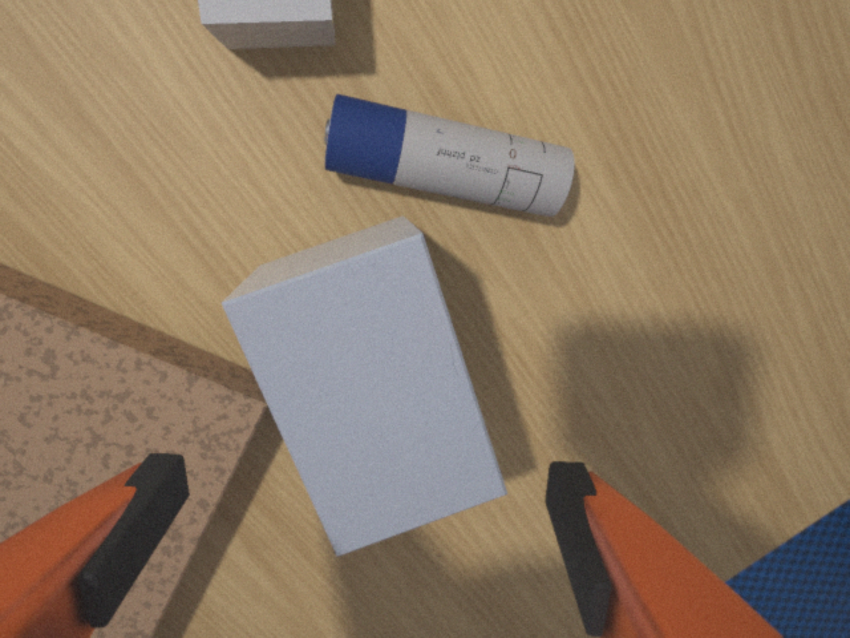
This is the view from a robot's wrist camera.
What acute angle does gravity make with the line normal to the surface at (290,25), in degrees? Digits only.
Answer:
88
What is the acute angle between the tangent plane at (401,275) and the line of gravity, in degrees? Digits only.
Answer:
90
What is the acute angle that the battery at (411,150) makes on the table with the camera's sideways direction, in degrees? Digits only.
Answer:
12
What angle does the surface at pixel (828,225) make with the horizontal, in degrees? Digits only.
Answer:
0
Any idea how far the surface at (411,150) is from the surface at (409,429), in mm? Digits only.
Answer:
75
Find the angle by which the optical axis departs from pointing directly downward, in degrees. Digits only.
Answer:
17
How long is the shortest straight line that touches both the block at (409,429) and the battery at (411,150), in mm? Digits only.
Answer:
9
